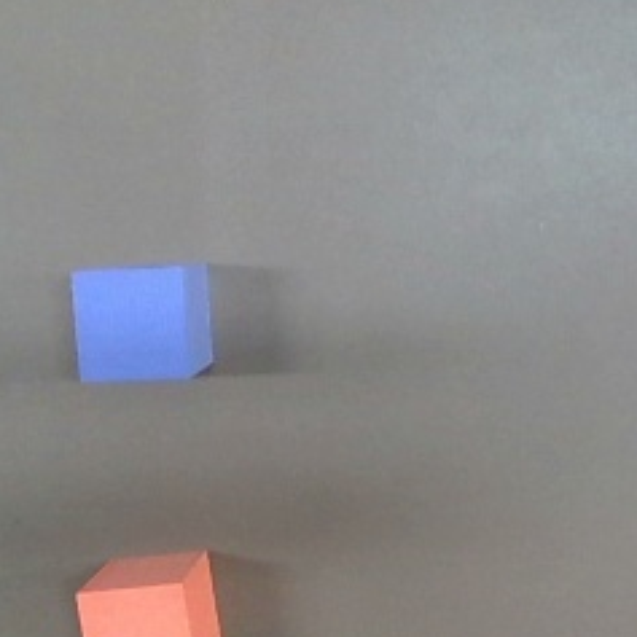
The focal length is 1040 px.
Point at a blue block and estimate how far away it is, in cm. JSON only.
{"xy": [141, 318], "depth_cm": 55.6}
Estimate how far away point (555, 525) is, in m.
0.637
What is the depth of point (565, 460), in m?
0.629
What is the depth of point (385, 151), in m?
0.601
